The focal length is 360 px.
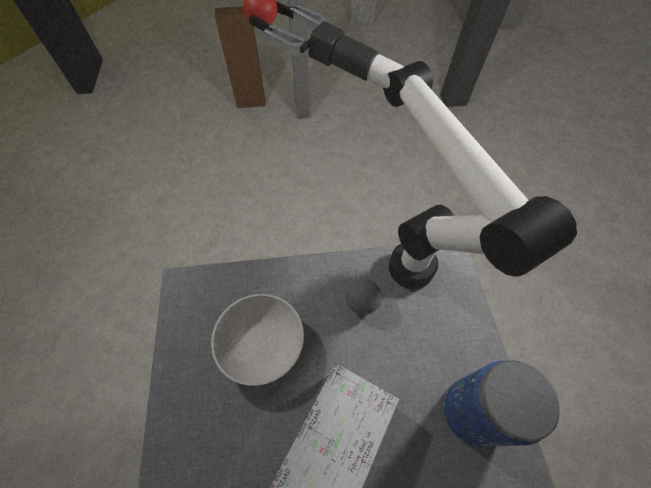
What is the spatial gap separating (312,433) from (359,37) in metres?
2.596

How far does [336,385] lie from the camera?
47.9cm

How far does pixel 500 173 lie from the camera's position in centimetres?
40.7

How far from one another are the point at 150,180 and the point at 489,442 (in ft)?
6.047

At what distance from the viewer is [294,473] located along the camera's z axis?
429 mm

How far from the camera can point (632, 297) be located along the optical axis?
153.0cm

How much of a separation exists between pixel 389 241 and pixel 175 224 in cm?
99.6

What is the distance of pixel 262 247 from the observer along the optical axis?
64.34 inches

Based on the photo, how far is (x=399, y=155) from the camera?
1.920 m

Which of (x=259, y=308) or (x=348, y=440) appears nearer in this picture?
(x=348, y=440)

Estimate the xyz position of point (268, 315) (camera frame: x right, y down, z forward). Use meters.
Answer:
(-0.091, 0.114, 0.575)

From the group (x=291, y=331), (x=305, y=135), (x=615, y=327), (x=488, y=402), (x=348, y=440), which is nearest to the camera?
(x=488, y=402)

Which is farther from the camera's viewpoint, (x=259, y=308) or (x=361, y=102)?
(x=361, y=102)

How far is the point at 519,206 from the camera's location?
36.6cm

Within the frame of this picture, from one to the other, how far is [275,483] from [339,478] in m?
0.076

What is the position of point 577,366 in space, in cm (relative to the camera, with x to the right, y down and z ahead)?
(96.4, 46.9, 138.6)

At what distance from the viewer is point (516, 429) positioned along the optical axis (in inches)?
14.87
